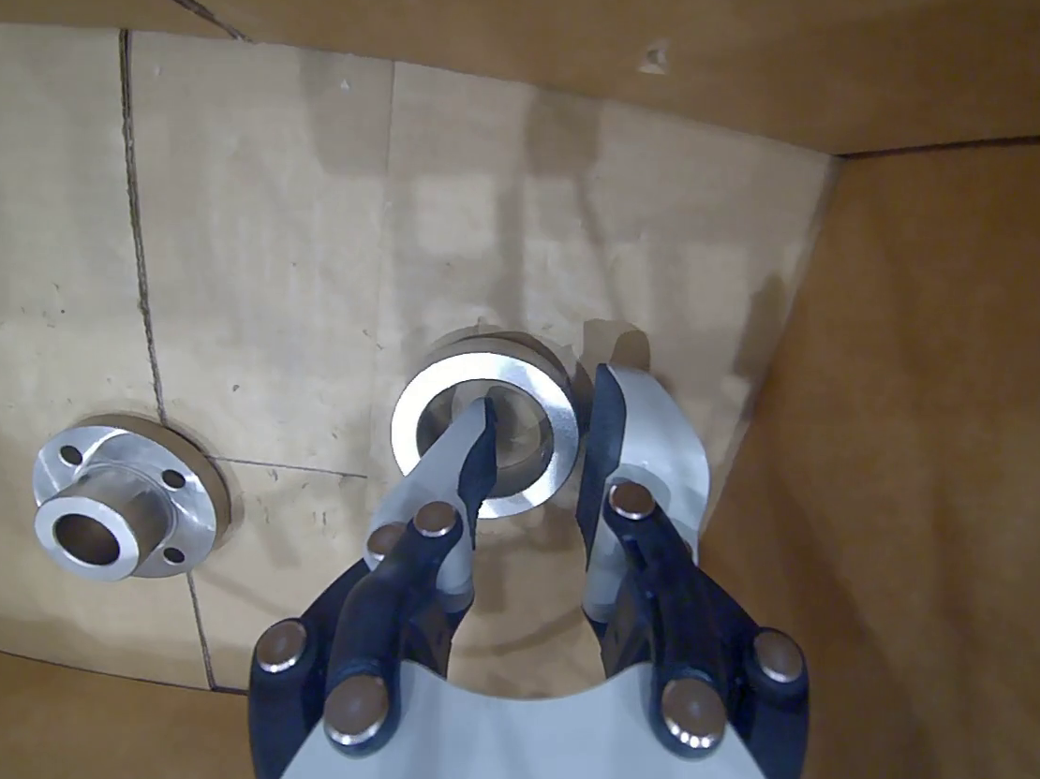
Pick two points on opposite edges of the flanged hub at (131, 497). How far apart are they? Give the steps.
Actual span ~ 4.7 cm
Edges: (129, 416), (134, 577)
Span in the image = sqrt((134 - 129)**2 + (577 - 416)**2) = 161 px
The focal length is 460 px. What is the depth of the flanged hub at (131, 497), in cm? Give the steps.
Distance from the camera = focal length * actual span / span in the image = 460 * 4.7 / 161 = 13.4 cm
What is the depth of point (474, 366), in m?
0.119
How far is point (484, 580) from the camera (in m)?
0.155
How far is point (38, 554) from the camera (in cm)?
14.7
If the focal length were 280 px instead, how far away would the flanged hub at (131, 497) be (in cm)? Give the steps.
Distance from the camera = focal length * actual span / span in the image = 280 * 4.7 / 161 = 8.2 cm
